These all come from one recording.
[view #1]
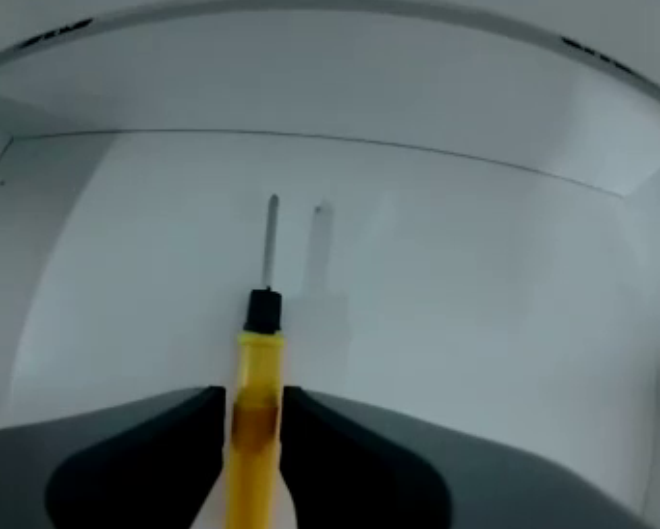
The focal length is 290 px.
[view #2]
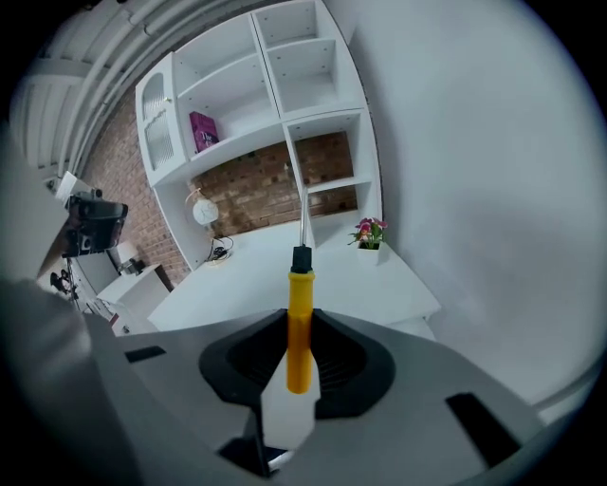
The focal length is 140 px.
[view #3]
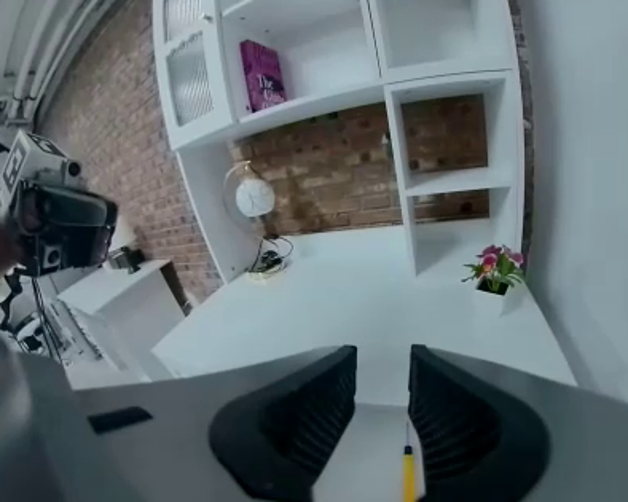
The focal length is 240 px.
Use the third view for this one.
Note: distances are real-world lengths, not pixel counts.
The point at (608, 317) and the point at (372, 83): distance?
In the real scene, the point at (608, 317) and the point at (372, 83) are separated by 76.3 cm, point to point.

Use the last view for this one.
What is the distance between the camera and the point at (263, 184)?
The distance between the lens and the point at (263, 184) is 85.5 cm.

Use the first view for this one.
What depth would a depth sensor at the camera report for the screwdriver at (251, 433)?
From the lens, the screwdriver at (251, 433) is about 9.6 cm away.

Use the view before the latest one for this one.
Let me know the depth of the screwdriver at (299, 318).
Along the camera's viewing axis, the screwdriver at (299, 318) is 9.9 cm out.

